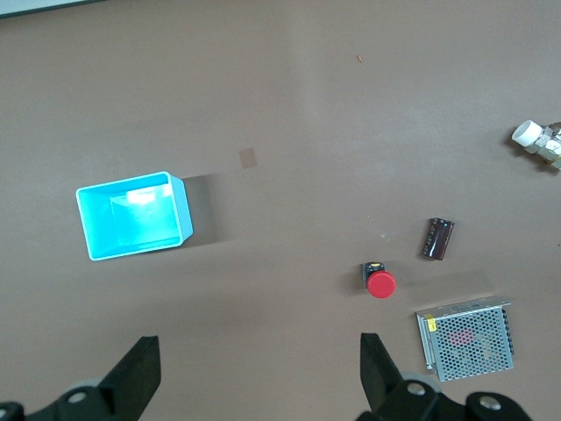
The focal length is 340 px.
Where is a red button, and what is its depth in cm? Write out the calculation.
Location: (380, 284)
Edge pixels: (366, 284), (395, 284)
Apparent span = 395 - 366 = 29 px
True span: about 4.0 cm
Distance = focal length * true span / apparent span = 340 * 4.0 / 29 = 46.9 cm
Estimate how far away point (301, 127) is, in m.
0.532
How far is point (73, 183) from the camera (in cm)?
56.2
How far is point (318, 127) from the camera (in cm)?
53.0
